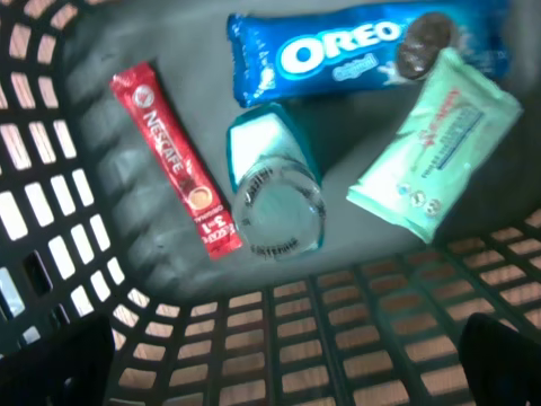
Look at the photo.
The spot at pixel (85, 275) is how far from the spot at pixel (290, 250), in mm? 186 mm.
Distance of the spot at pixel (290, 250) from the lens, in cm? 12.1 cm.
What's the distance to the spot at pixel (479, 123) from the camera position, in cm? 25.9 cm.
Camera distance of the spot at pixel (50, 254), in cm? 22.2 cm.
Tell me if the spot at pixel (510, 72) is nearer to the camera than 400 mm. Yes.
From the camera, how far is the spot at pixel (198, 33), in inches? 10.5 in.
